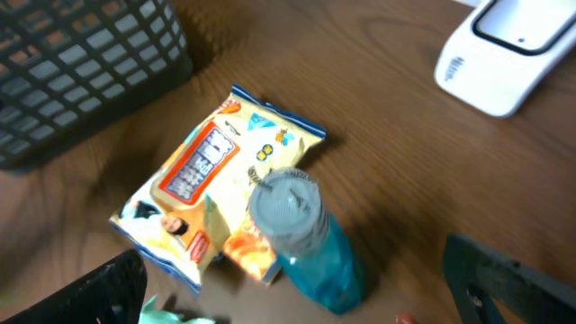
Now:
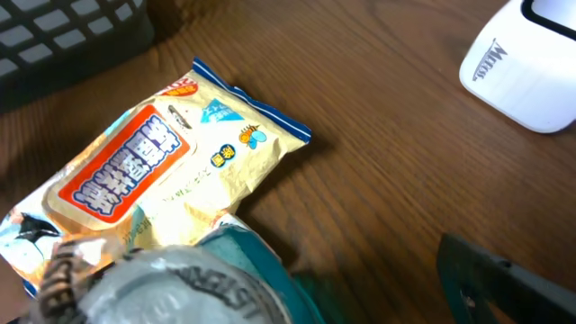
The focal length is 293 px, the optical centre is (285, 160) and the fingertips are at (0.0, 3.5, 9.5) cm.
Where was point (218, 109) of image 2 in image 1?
[258, 120]
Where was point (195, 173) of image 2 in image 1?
[246, 166]
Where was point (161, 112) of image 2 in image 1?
[219, 126]
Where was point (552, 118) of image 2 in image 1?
[504, 105]
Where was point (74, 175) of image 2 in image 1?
[167, 172]
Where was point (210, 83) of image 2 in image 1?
[248, 101]
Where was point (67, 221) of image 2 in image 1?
[165, 204]
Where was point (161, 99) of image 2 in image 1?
[218, 116]
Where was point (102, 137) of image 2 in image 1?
[182, 146]
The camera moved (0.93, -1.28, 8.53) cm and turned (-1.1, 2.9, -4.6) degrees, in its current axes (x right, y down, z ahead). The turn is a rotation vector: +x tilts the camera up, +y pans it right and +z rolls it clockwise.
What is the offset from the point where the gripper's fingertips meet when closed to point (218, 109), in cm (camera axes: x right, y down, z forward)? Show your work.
Match in image 1: (258, 120)
Lens distortion: small
Without the rotation = (258, 120) rotated by (1.1, -2.9, 4.6) degrees = (246, 111)
Parallax in x = 246 - 218 = 28 px
Pixels from centre = 246 - 285 = -39 px
Depth = (focal length × move right - pixels from centre × move ahead) / parallax = (293 × 0.93 - (-39) × 8.53) / 28 = (272.49 - (-332.67)) / 28 = 605.16 / 28 = 21.6 cm
Right of the camera = (x - centre x) × depth / focal length = (218 - 285) × 21.6 / 293 = -4.9 cm
Down from the camera = (y - centre y) × depth / focal length = (109 - 160) × 21.6 / 293 = -3.8 cm
Offset = (right, down, depth) - fingertips = (-4.9, -3.8, 21.6) - (0.0, 3.5, 9.5) = (-4.9, -7.3, 12.1) cm
Between the fingers? no
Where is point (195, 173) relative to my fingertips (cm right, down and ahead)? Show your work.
Match in image 1: (246, 166)
Lens distortion: small
Without the rotation = (246, 166) rotated by (1.1, -2.9, 4.6) degrees = (231, 157)
Parallax in x = 231 - 195 = 36 px
Pixels from centre = 231 - 285 = -54 px
Depth = (focal length × move right - pixels from centre × move ahead) / parallax = (293 × 0.93 - (-54) × 8.53) / 36 = (272.49 - (-460.62)) / 36 = 733.11 / 36 = 20.4 cm
Right of the camera = (x - centre x) × depth / focal length = (195 - 285) × 20.4 / 293 = -6.3 cm
Down from the camera = (y - centre y) × depth / focal length = (173 - 160) × 20.4 / 293 = 0.9 cm
Offset = (right, down, depth) - fingertips = (-6.3, 0.9, 20.4) - (0.0, 3.5, 9.5) = (-6.3, -2.6, 10.9) cm
Between the fingers? no
